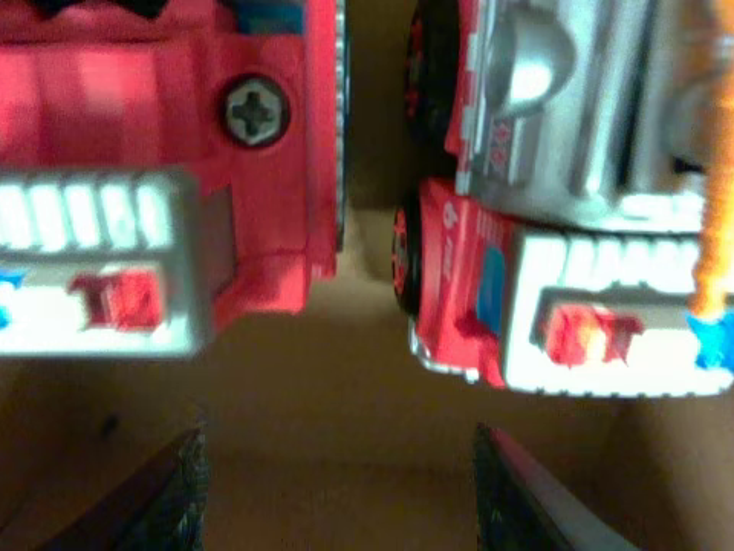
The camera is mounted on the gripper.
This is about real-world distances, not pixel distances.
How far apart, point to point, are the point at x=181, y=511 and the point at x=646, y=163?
Just about 9.0 cm.
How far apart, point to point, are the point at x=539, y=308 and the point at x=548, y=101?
Just about 2.9 cm.
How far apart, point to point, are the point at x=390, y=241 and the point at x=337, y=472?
Just about 8.0 cm.
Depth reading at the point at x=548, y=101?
Looks like 6.8 cm.
